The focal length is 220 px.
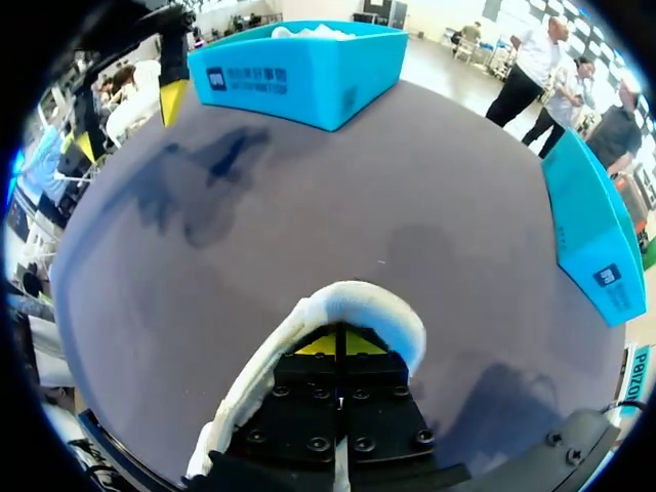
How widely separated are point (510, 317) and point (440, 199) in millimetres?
166

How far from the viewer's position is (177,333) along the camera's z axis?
0.158 metres

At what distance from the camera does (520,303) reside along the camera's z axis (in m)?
0.189

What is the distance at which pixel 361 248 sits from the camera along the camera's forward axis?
0.675 ft

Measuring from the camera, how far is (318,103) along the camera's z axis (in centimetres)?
23.9

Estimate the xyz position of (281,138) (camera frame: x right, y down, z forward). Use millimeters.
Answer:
(-86, -160, 266)

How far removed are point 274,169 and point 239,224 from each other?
0.083 metres

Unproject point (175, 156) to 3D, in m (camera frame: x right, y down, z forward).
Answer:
(-0.280, -0.161, 0.255)

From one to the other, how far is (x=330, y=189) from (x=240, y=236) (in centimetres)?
11.0

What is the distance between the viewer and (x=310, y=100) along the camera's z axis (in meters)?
0.241

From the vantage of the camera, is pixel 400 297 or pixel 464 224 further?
pixel 464 224

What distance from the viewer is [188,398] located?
0.433ft

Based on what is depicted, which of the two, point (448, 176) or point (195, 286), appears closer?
point (195, 286)

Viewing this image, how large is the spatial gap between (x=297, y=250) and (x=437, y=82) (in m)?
3.406

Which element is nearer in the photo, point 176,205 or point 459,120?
point 176,205

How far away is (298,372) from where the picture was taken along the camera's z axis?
0.226ft

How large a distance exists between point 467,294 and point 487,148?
30.0cm

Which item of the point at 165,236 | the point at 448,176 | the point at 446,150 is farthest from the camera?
the point at 446,150

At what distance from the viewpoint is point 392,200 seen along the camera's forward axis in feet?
0.759

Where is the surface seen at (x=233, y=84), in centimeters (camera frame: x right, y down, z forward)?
(-18.9, -29.0, 25.2)

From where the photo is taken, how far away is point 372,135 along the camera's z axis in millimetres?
278

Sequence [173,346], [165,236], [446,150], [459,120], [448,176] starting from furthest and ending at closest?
[459,120] → [446,150] → [448,176] → [165,236] → [173,346]

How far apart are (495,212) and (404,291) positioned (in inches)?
7.27
